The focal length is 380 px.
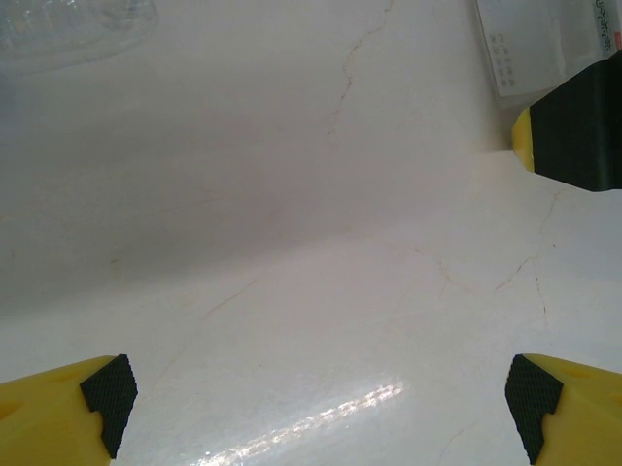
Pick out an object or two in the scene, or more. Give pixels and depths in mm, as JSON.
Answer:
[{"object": "white printed label", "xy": [539, 44], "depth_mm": 257}]

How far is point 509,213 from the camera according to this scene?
238 millimetres

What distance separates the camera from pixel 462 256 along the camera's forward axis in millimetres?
222

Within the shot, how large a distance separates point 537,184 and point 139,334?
0.25 meters

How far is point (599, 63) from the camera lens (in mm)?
170

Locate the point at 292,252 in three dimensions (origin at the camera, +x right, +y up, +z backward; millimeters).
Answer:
(-9, -10, -184)

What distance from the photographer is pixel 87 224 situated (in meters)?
0.15

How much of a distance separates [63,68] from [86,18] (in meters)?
0.02

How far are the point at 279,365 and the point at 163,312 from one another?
5.8 centimetres

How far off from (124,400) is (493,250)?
0.693 feet

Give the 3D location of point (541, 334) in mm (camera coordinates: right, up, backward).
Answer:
(147, -65, -242)

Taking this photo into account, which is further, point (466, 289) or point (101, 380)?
point (466, 289)

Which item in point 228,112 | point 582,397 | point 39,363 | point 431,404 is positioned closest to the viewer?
point 582,397

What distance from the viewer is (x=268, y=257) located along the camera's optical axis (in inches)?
7.09

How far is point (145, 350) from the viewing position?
158 mm

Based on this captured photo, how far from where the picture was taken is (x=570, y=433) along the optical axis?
7.2 centimetres

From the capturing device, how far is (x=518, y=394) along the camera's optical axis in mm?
89

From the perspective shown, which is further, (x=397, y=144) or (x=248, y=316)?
(x=397, y=144)
